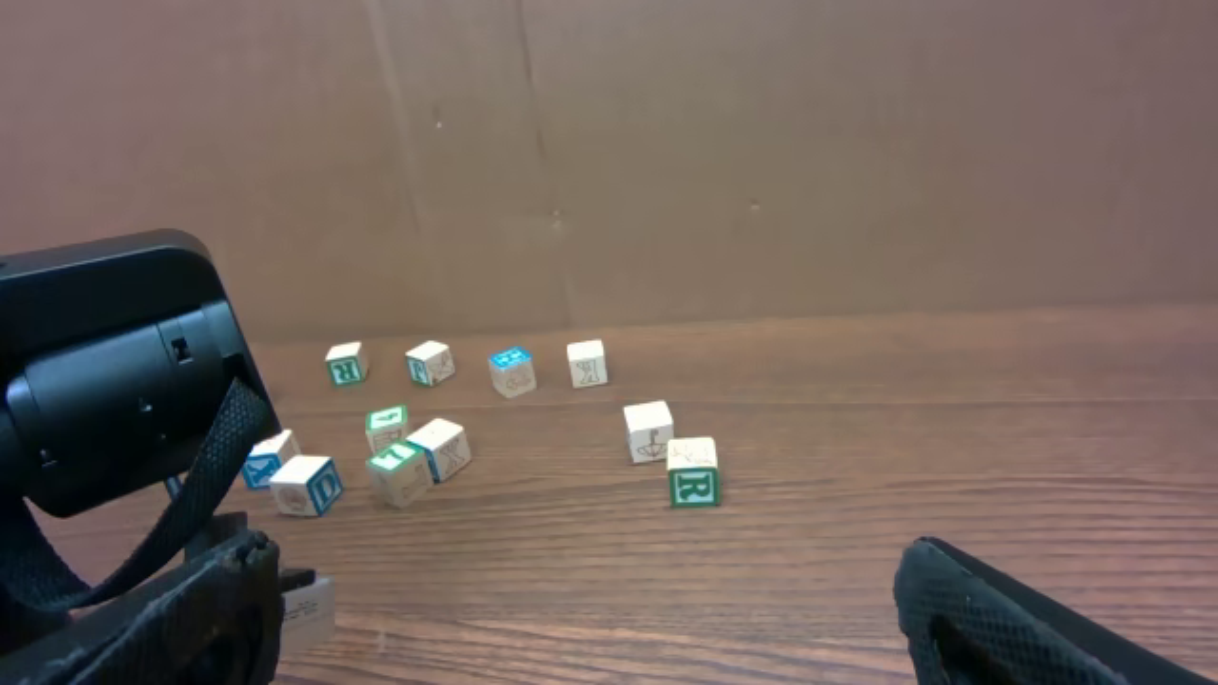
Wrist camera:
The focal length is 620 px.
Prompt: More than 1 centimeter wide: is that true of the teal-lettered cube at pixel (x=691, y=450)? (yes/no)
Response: yes

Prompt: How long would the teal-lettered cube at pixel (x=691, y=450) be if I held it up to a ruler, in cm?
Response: ~4 centimeters

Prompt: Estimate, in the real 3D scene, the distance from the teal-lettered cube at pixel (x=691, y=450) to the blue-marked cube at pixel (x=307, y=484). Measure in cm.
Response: ~26 centimeters

